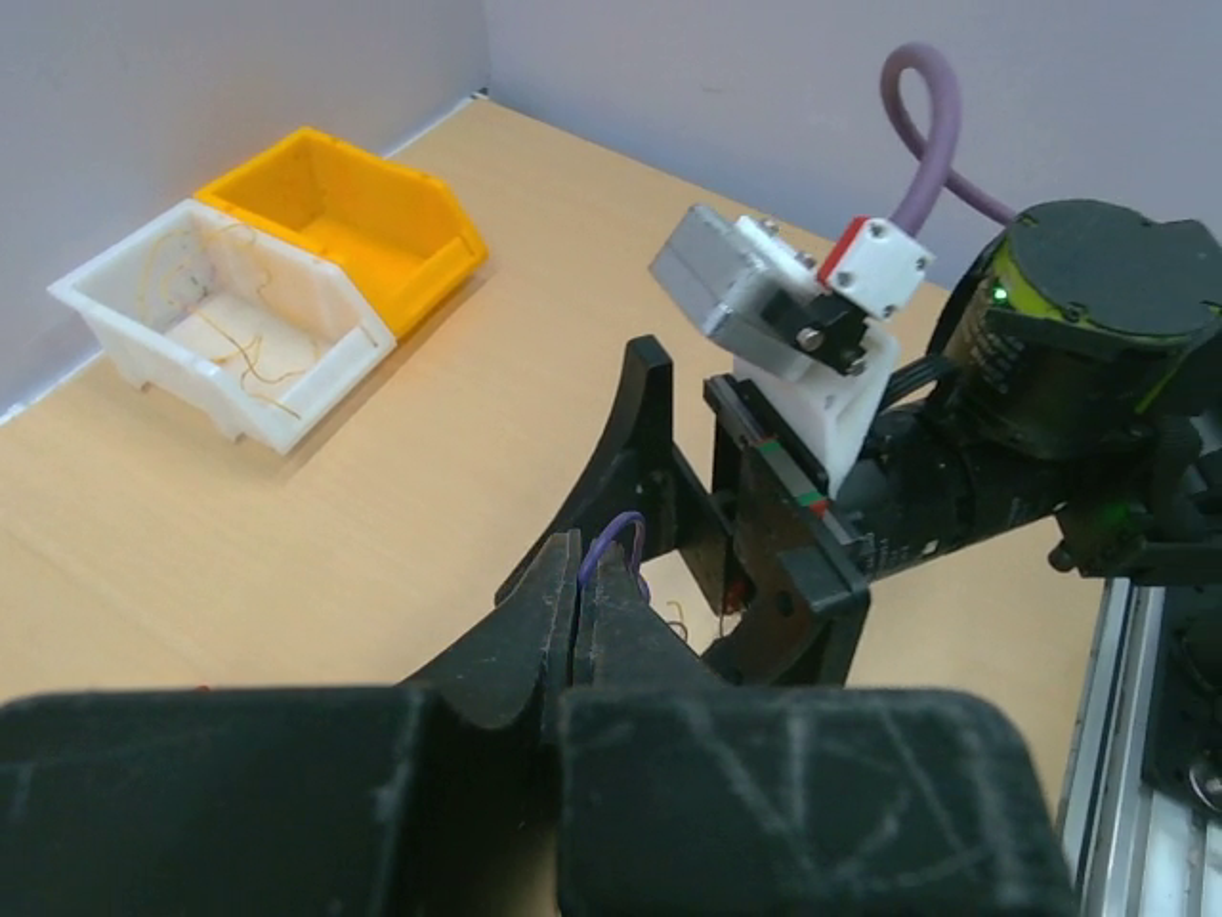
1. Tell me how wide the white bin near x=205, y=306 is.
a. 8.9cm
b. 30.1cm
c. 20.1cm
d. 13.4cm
d
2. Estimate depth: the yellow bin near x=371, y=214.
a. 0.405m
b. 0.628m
b
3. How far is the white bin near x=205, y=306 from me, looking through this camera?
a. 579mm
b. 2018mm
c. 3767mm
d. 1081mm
a
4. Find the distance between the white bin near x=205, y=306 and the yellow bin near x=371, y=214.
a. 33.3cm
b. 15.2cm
b
